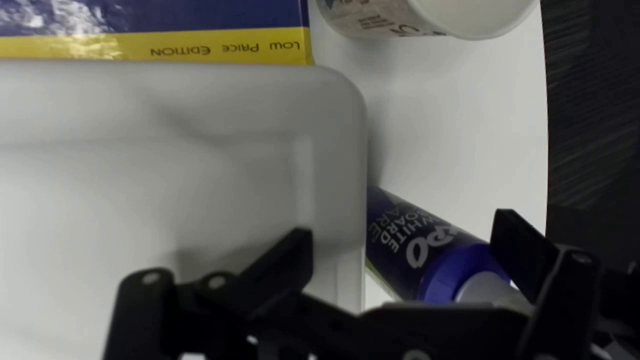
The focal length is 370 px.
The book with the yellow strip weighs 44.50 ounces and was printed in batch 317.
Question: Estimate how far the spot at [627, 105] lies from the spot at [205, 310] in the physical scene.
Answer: about 2055 millimeters

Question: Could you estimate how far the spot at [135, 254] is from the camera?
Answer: about 129 millimeters

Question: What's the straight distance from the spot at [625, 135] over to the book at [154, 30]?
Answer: about 2060 millimeters

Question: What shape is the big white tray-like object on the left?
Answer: Rectangular with rounded corners

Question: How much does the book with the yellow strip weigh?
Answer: 44.50 ounces

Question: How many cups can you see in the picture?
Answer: One

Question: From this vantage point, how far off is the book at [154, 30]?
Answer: about 174 millimeters

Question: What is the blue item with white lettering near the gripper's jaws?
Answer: A bottle of whiteboard care cleaner

